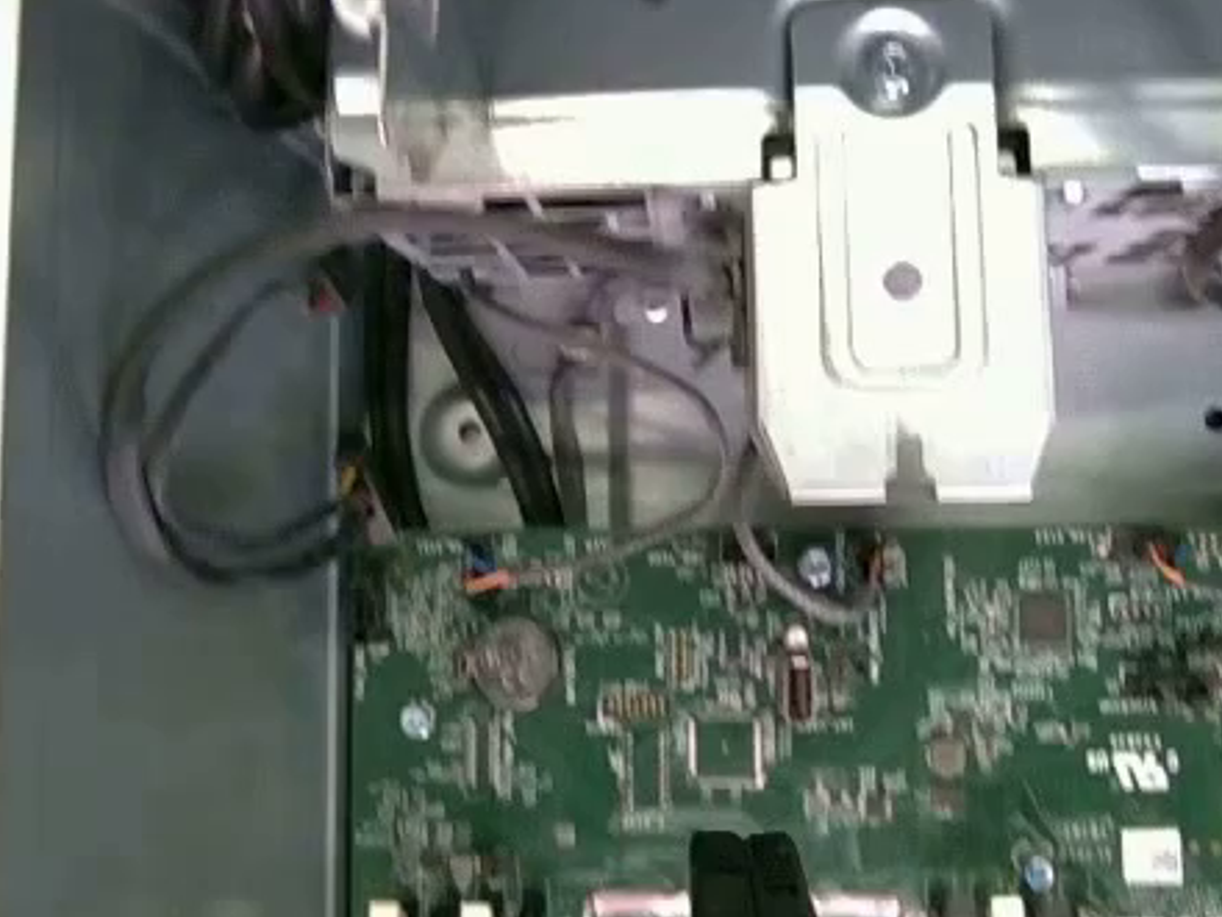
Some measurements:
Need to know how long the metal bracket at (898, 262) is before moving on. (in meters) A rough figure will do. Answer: It's 0.08 meters long.
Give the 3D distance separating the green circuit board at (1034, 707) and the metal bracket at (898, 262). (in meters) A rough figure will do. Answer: Best guess: 0.13 meters.
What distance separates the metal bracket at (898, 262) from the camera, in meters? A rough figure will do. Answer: It's 0.18 meters away.
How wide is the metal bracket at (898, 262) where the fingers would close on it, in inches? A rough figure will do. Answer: Best guess: 2 inches.
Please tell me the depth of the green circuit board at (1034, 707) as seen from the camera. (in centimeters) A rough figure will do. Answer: Depth: 25 centimeters.
